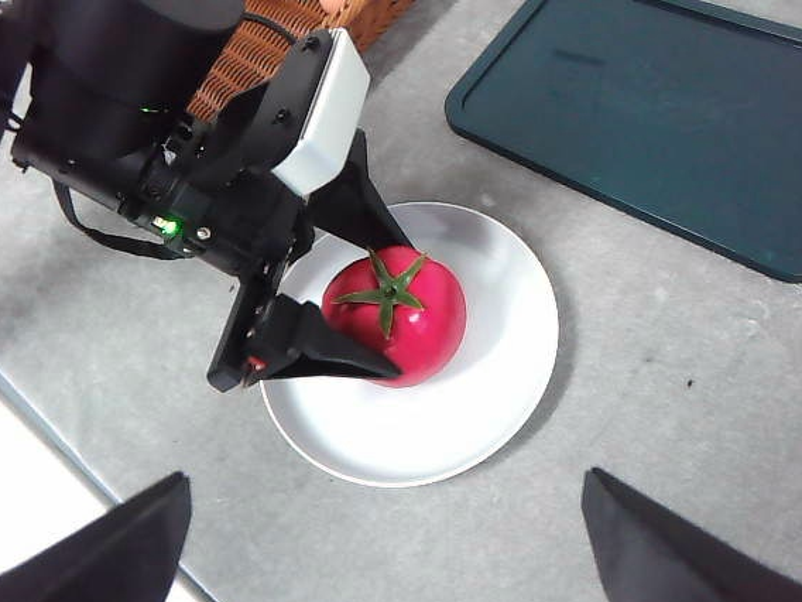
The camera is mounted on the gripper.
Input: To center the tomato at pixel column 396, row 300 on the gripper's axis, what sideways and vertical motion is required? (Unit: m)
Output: Aligning the claw with the tomato at pixel column 396, row 300 in the gripper frame takes 0.004 m right and 0.029 m down.
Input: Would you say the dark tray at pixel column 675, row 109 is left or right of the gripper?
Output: right
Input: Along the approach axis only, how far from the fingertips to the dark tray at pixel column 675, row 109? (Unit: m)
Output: Around 0.328 m to go.
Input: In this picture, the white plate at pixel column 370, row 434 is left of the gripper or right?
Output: Pretty sure it's left.
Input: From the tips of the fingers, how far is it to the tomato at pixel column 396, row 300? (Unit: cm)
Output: My estimate: 21.2 cm.
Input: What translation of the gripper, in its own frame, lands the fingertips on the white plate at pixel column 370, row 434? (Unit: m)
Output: It's 0.010 m left, 0.119 m down and 0.227 m forward in the gripper's frame.
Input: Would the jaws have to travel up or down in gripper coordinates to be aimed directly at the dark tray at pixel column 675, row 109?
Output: For pointing at the dark tray at pixel column 675, row 109, the required vertical shift in gripper coordinates is up.
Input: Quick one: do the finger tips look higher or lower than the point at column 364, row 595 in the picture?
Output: In the picture, the finger tips appear higher than the point at column 364, row 595.
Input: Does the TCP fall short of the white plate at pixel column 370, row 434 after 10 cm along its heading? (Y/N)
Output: Y
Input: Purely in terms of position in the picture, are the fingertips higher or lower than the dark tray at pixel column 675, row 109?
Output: The fingertips are lower in the picture.
